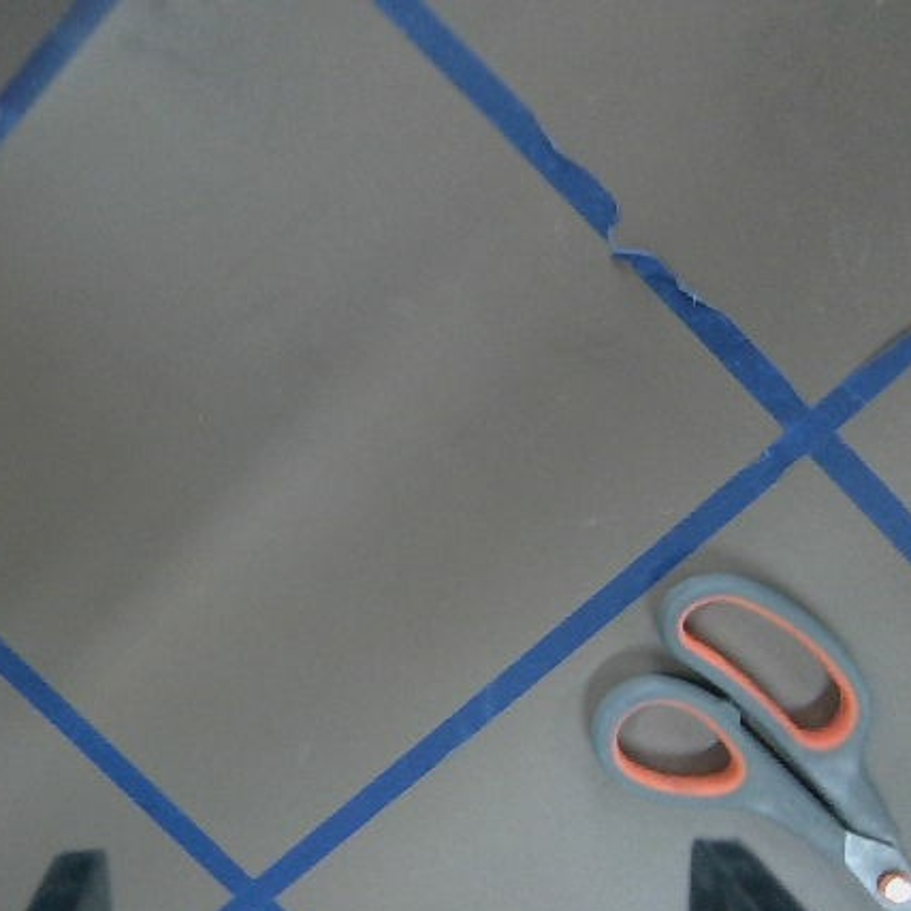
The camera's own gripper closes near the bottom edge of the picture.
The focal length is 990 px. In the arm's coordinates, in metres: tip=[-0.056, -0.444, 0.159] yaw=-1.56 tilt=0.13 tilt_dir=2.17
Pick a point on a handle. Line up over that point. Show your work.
Handle: pixel (824, 752)
Going straight down, the gripper lands at: (415, 606)
Gap right in the picture ≈ 0.125 m
Gap up in the picture ≈ -0.043 m
Picture right, in the arm's axes = (cos(yaw), sin(yaw)) = (cos(-1.56), sin(-1.56)) = (0.011, -1.000)
Picture up, in the arm's axes = (-sin(yaw), cos(yaw)) = (1.000, 0.011)
Move = gap right × picture right + gap up × picture up = 0.125 × (0.011, -1.000) + (-0.043) × (1.000, 0.011) = (-0.042, -0.125) m
Goal = tip + move = (-0.056, -0.444) + (-0.042, -0.125) = (-0.098, -0.569) m
Distance to move = √((-0.042)² + (-0.125)²) = 0.132 m
Lined up to begin with (within 0.02 m)? 0.132 ≥ 0.02, so no
